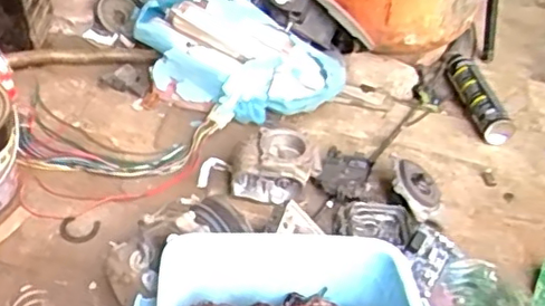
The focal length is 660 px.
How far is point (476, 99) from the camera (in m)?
1.14
